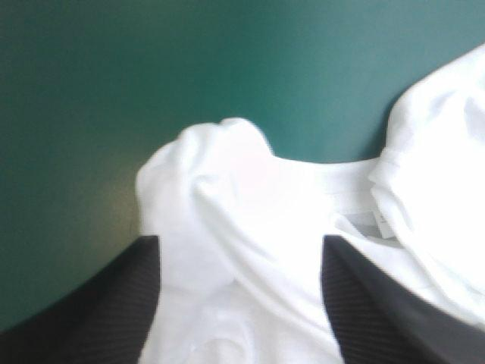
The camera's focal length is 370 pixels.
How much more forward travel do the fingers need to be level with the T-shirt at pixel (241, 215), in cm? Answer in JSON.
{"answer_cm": 7.9}
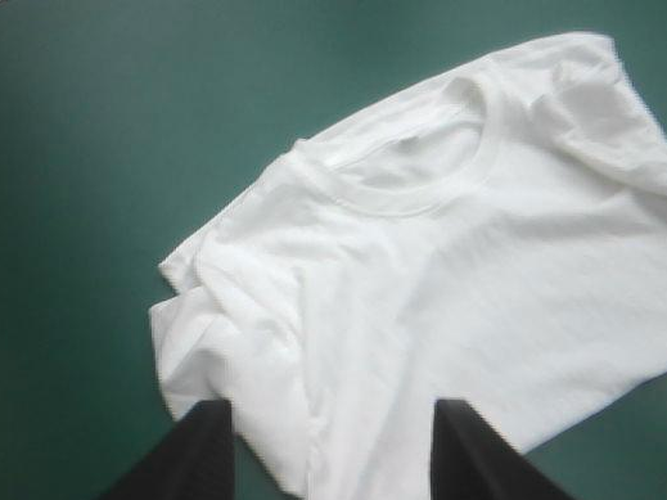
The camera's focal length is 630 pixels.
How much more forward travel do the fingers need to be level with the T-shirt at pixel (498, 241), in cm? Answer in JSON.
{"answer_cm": 36.5}
